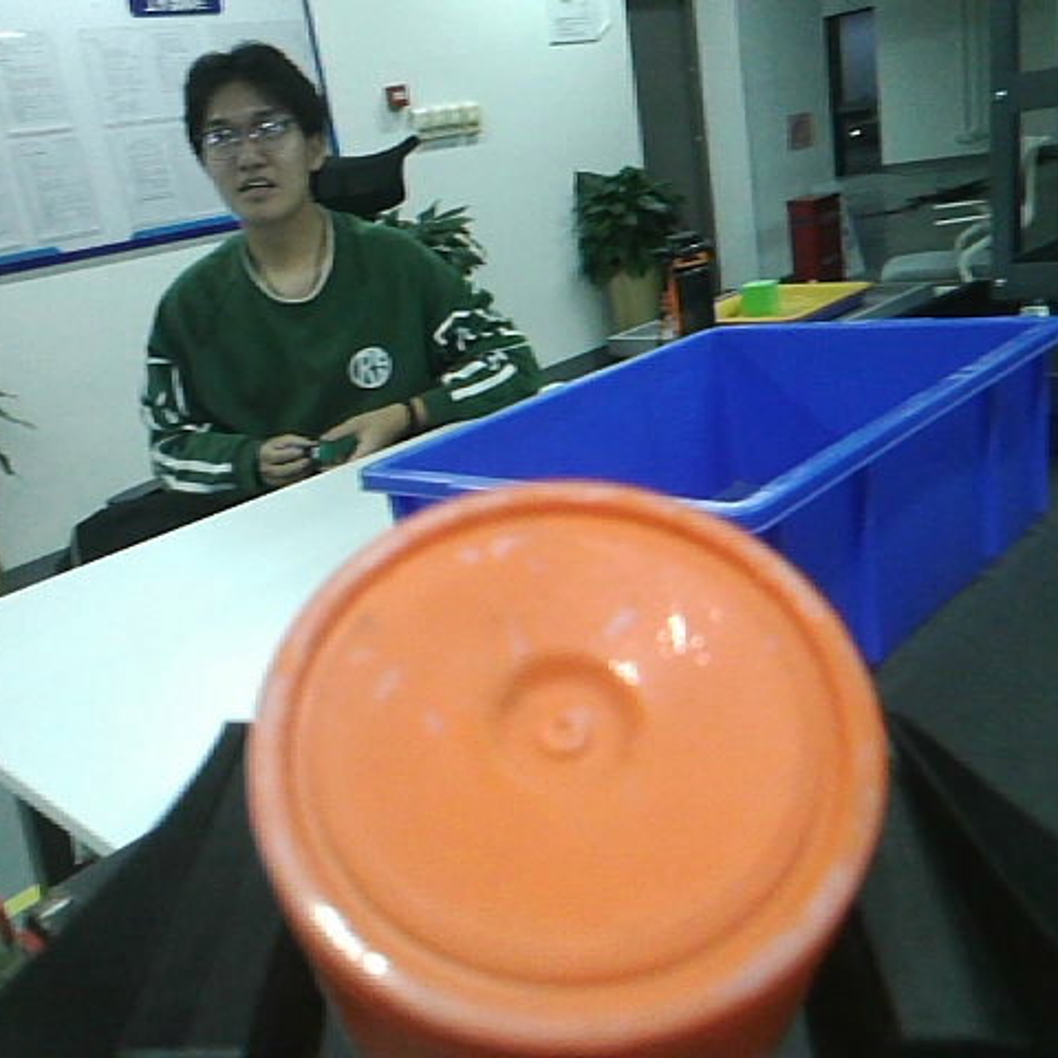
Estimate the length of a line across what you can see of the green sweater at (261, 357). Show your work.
Physical size ≈ 56.0 cm
Endpoints: (142, 399), (469, 286)
Size in the image = √((469 − 142)² + (399 − 286)²) = 346 px
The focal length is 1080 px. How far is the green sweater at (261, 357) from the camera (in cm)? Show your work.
Depth = focal length × physical size ÷ size in the image = 1080 × 56.0 ÷ 346 = 174.8 cm
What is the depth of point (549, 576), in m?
0.102
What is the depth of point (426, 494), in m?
0.718
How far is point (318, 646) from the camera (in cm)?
9.7
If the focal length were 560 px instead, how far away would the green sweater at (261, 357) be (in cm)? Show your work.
Depth = focal length × physical size ÷ size in the image = 560 × 56.0 ÷ 346 = 90.6 cm
